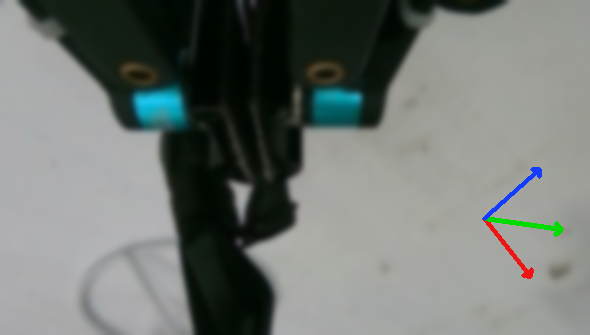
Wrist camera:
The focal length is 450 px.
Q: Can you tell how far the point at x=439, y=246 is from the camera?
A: 0.316 m
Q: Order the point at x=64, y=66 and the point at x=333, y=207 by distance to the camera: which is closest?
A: the point at x=64, y=66
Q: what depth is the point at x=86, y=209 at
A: 0.256 m
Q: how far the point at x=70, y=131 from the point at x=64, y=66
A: 0.036 m
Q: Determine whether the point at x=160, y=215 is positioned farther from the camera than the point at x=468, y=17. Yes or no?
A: yes
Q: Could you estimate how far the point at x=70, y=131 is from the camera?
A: 0.220 m
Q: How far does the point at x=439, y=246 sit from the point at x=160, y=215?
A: 0.193 m
